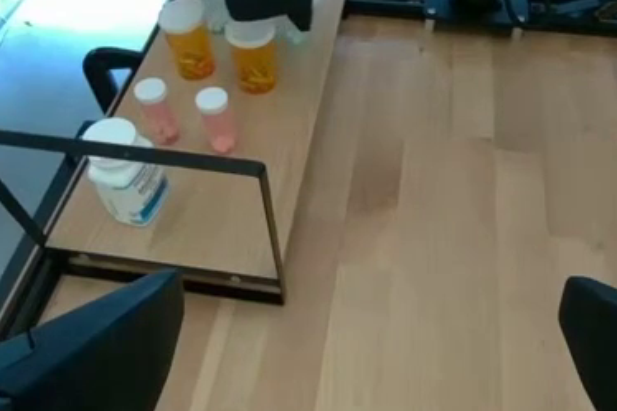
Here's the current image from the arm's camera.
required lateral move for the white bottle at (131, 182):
left
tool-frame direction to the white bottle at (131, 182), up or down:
down
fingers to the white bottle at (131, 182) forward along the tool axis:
0.288m
